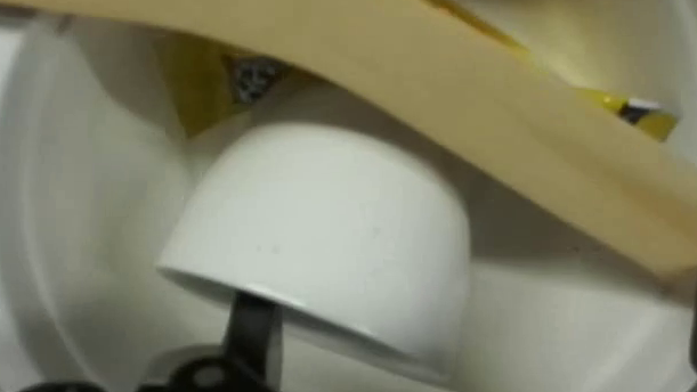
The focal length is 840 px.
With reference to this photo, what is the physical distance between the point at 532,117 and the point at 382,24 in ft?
0.09

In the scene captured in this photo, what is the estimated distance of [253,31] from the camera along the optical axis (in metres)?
0.13

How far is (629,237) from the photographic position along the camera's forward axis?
14.2 centimetres

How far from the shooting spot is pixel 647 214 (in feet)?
0.46

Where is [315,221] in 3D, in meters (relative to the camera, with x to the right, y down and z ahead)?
(-0.006, 0.004, 0.140)

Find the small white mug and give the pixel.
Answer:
(330, 230)

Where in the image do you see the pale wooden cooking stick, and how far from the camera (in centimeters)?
(421, 55), 12.9 centimeters

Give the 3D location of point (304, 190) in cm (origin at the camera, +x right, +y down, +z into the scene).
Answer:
(-0.8, -0.1, 14.3)

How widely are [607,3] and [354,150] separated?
0.06m

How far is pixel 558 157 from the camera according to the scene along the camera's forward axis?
0.441 feet

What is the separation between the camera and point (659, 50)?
0.503ft

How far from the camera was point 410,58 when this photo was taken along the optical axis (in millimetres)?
129

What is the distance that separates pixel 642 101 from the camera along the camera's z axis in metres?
0.16

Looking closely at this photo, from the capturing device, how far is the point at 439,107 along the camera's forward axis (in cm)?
13.2

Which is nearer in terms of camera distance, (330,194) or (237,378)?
(237,378)

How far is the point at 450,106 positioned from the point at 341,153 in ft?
0.07

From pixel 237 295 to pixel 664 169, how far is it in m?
0.07
